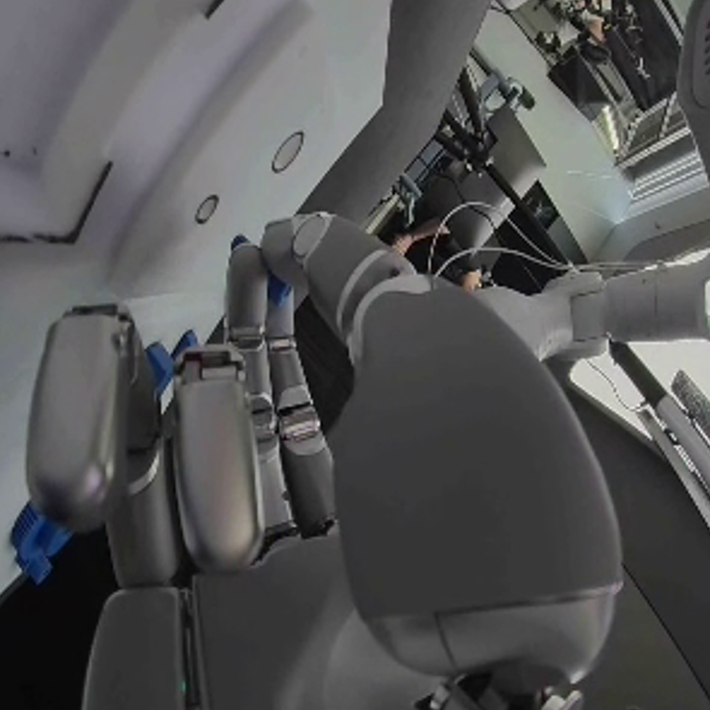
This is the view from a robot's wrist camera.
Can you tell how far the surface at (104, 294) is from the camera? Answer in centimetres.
10.4 cm
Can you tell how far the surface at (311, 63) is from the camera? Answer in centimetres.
11.4 cm
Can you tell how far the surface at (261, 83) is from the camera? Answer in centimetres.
9.7 cm
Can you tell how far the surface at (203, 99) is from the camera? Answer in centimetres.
8.5 cm
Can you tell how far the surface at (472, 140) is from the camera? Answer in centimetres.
75.4 cm
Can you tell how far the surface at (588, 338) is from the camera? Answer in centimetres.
50.5 cm
